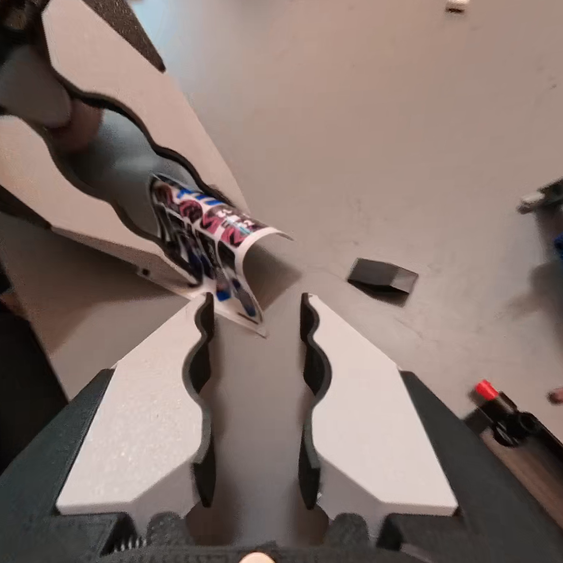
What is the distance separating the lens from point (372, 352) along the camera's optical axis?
0.327 ft

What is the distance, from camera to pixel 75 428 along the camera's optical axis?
0.069 m

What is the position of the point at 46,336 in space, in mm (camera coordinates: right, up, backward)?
(-123, -30, -175)

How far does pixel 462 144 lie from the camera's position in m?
0.183

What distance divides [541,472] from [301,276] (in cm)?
11.3

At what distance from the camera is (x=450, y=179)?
176 mm

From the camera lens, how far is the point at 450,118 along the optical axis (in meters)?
0.191

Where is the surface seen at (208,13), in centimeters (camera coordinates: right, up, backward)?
(-5.0, 17.4, -26.3)

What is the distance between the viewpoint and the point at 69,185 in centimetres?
14.3

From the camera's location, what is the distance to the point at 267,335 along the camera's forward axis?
15.7cm

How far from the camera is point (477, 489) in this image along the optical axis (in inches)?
2.47

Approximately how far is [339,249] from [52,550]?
147mm

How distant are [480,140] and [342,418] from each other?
16.1 cm

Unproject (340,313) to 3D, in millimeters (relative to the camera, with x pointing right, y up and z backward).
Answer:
(25, -16, -156)

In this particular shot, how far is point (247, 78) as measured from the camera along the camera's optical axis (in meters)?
0.230

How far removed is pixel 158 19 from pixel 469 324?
0.933ft
